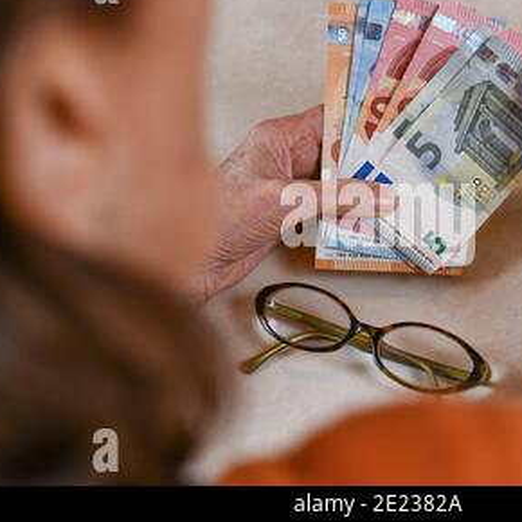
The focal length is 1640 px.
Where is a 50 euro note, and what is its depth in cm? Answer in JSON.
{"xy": [333, 150], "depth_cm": 81.7}
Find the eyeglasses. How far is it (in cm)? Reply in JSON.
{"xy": [386, 344], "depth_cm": 77.8}
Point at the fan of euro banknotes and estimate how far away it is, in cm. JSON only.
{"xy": [423, 128], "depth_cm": 81.5}
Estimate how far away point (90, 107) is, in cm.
52.1
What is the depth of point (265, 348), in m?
0.779
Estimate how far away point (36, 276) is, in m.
0.517
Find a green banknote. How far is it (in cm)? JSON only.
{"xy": [463, 155], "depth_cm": 81.1}
